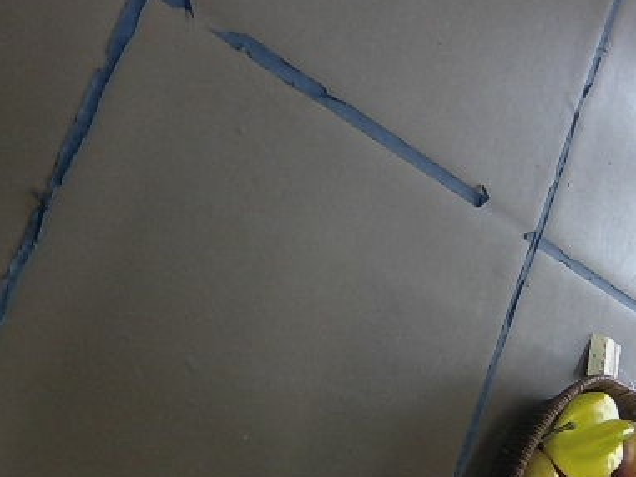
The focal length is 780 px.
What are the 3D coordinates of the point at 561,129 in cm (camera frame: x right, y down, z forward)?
(20.1, -9.0, 62.5)

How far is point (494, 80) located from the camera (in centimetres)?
54.9

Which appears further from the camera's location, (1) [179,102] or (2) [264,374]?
(2) [264,374]

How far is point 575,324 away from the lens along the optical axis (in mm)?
703

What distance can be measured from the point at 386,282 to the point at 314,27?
17.4 centimetres

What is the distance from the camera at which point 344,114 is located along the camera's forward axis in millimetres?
454

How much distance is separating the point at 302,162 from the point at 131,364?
0.466ft

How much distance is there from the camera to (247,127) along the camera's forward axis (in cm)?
40.8

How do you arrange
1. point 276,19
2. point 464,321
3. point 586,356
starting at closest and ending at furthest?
point 276,19 → point 464,321 → point 586,356

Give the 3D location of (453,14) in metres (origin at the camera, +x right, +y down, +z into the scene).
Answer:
(0.089, -0.148, 0.503)

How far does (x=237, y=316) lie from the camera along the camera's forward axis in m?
0.428

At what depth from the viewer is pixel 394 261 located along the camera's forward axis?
20.09 inches

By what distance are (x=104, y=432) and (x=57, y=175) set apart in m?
0.128

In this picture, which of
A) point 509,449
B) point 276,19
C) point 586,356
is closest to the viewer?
point 276,19

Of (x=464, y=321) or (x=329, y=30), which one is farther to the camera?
(x=464, y=321)

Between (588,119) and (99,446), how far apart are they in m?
0.475

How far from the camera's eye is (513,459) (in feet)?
2.011

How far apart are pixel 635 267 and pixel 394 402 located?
36.5 centimetres

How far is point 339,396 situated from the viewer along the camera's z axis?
0.498 metres

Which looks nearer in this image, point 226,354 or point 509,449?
point 226,354

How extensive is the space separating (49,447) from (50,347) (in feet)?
0.156

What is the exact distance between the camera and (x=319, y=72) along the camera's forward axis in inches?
17.11

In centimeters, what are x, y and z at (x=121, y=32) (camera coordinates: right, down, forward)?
(-8.8, -9.2, 35.0)
